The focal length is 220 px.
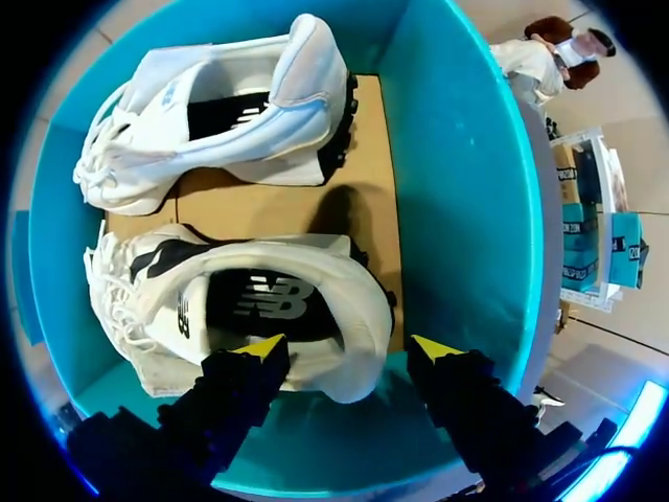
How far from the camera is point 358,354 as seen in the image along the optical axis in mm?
69

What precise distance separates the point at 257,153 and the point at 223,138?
0.90 inches

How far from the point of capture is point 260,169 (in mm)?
145

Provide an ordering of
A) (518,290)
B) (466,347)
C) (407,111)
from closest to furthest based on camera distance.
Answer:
(518,290) → (466,347) → (407,111)

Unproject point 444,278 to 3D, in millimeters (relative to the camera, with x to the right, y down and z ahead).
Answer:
(58, 13, 125)

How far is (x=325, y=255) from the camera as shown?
10.3cm

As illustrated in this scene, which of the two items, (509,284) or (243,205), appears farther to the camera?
(243,205)

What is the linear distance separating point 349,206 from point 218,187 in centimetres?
12.0

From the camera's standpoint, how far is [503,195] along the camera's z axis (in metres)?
0.070

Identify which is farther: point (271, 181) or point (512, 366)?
point (271, 181)

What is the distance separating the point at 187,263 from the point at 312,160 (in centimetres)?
10.6

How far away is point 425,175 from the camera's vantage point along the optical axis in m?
0.131

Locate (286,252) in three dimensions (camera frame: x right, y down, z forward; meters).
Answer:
(-0.029, -0.002, 0.099)

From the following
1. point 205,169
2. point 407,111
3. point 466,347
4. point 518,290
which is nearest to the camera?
point 518,290

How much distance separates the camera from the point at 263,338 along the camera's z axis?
0.140m

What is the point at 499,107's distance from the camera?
0.056 meters

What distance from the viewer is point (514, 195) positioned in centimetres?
6.3

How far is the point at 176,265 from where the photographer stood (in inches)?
3.72

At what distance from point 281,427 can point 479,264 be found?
0.512ft

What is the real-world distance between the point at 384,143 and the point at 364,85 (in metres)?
0.071

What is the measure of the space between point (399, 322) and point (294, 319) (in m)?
0.103

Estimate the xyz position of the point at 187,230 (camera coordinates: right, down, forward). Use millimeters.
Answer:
(-139, -23, 152)

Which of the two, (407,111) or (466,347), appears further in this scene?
(407,111)
